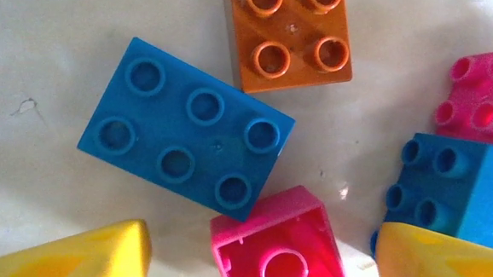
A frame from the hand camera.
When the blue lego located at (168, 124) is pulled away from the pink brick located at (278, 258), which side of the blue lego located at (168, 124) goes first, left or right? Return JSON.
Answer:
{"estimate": "left"}
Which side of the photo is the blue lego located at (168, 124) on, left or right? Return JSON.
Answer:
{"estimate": "left"}
